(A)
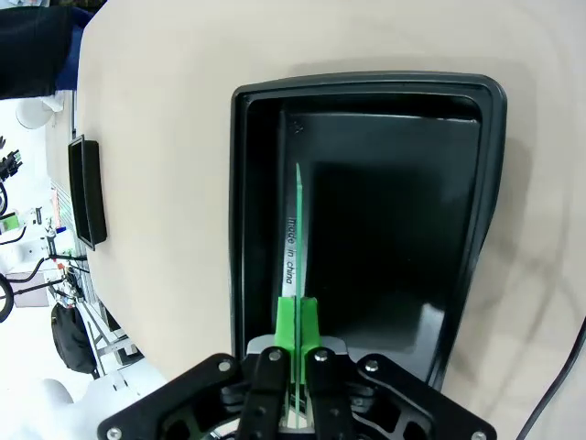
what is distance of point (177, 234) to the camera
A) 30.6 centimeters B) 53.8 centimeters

A

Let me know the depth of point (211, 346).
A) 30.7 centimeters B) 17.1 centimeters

A

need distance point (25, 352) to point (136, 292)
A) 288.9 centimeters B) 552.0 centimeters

A

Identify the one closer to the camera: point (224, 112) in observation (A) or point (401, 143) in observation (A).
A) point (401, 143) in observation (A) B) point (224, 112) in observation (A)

A

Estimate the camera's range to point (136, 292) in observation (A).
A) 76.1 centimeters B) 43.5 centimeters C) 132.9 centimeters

B

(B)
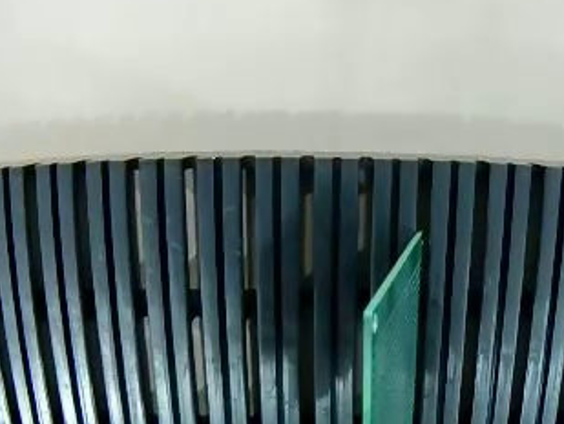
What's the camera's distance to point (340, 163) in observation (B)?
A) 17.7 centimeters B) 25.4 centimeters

A

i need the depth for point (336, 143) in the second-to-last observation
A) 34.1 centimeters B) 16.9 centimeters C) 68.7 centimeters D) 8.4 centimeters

B

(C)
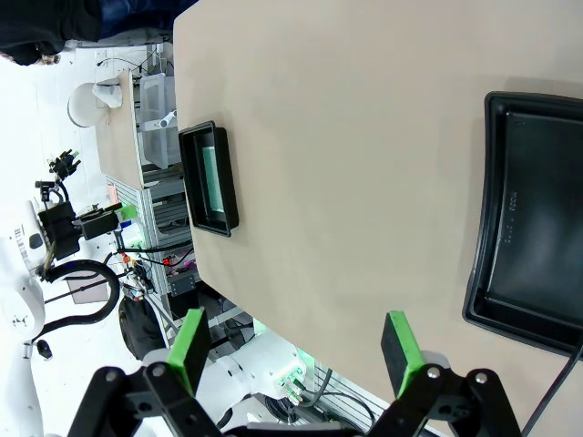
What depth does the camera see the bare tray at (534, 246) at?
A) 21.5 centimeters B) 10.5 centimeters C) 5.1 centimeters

A

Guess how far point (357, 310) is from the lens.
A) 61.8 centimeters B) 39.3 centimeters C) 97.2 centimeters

B

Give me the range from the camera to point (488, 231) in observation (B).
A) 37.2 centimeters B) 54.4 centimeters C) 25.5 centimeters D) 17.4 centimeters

D

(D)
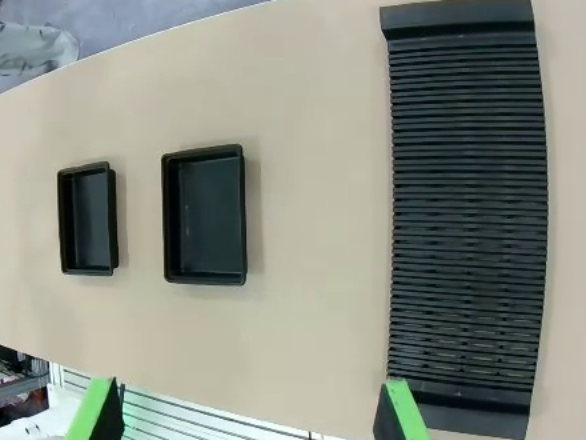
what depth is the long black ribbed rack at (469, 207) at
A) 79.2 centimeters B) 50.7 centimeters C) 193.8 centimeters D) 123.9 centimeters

B

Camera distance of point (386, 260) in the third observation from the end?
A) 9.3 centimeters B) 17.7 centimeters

B

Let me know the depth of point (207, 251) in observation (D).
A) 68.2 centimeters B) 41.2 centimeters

A

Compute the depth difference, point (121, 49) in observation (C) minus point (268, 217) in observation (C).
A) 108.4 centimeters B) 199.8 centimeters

B

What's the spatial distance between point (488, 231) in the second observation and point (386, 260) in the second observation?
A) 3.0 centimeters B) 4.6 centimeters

A

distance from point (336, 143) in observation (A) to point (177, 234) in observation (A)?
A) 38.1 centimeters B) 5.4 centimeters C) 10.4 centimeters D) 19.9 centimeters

D

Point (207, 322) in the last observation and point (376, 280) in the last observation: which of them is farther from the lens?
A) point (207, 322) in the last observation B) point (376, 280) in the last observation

A

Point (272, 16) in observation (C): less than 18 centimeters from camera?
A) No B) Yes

A

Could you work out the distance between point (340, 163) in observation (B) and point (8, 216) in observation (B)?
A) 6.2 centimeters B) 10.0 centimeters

B

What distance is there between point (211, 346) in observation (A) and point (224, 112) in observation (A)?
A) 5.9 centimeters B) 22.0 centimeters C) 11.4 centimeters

B

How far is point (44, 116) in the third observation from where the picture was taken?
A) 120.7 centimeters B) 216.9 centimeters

B

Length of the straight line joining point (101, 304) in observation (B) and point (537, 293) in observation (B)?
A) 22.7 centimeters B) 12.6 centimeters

B

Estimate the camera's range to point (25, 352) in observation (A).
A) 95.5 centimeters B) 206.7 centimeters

B

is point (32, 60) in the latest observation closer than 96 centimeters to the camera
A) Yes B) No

B

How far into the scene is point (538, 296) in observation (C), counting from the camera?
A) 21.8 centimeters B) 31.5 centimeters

A

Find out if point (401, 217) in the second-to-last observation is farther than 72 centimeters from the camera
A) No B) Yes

A

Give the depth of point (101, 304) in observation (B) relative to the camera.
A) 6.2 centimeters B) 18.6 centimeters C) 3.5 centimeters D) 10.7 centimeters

B

